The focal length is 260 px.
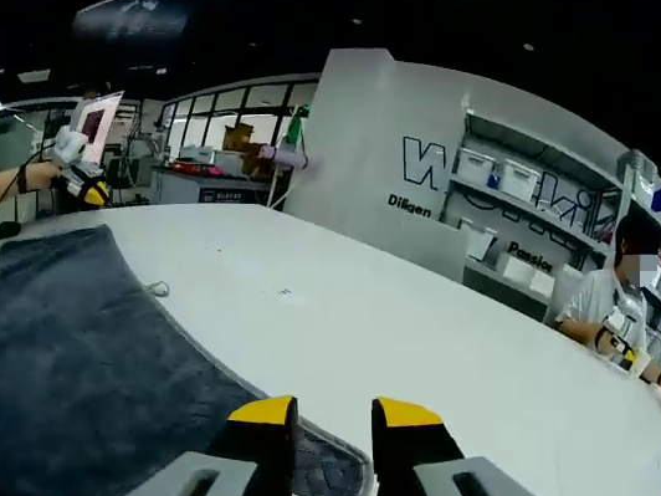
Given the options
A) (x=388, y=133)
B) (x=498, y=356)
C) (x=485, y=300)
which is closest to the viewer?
(x=498, y=356)

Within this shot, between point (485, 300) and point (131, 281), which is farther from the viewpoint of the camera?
point (485, 300)

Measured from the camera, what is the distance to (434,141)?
2.31 metres

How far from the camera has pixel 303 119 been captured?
8.982 ft

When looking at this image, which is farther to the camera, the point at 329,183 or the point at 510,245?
the point at 329,183

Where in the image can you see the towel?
[73, 351]

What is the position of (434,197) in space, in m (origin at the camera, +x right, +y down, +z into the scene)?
(0.996, -0.509, 2.376)

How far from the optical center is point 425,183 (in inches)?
94.64

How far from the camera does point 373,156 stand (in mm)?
2547

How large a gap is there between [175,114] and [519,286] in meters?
7.11

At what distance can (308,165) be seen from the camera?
9.103 feet

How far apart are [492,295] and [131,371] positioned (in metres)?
2.57

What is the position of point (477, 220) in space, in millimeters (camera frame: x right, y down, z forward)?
(1370, -284, 2180)

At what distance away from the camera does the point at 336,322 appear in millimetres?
393

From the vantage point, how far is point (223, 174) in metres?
2.37

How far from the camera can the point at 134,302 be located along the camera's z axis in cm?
26.9

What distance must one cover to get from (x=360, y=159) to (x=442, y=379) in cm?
251.8

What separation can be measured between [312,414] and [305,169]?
2788mm
